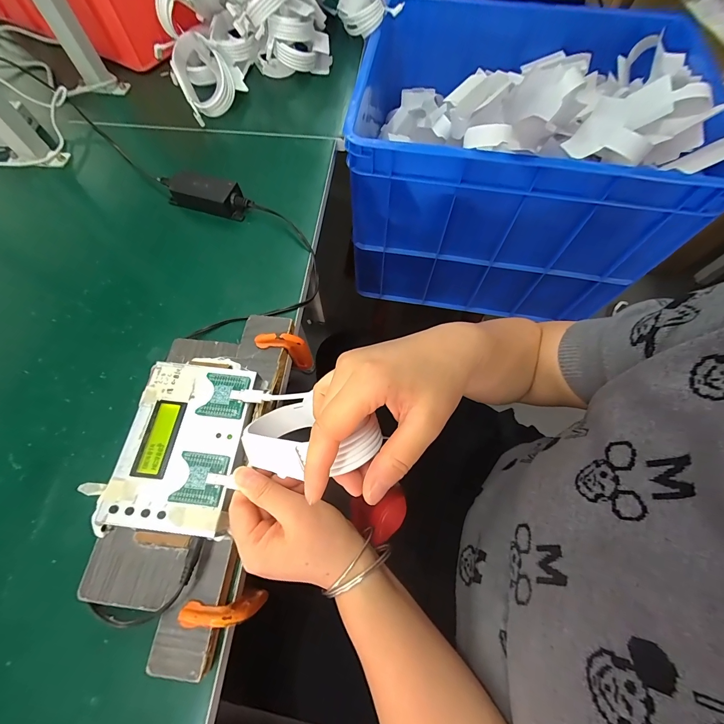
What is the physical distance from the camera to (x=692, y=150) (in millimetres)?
482

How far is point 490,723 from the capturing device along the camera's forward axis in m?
0.227

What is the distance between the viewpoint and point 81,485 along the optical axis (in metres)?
0.310

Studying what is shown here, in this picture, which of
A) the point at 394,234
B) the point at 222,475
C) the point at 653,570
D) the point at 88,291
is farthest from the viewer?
the point at 394,234

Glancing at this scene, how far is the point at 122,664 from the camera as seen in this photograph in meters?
0.258

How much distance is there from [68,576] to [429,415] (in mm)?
342

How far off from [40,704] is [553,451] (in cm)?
45.0

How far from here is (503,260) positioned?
2.088 feet

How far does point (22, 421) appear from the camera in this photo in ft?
1.089

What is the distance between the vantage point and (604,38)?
595 millimetres

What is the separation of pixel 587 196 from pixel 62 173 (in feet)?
2.573

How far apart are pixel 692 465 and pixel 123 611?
405 mm

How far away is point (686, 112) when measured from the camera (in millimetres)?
457

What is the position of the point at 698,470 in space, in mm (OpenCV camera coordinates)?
(188, 61, 181)

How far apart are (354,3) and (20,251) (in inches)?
32.30

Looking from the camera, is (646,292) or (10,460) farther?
(646,292)

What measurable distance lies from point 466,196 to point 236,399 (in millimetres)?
476

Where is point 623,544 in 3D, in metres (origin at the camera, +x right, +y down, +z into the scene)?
(0.156, 0.109, 0.194)

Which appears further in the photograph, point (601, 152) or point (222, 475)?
point (601, 152)

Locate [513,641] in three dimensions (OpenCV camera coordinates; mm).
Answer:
(105, 194, 225)

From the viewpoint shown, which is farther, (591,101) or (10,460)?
(591,101)

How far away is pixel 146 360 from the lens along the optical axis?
359 mm

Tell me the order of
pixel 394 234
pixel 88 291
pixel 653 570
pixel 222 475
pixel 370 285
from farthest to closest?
pixel 370 285 > pixel 394 234 > pixel 88 291 > pixel 222 475 > pixel 653 570
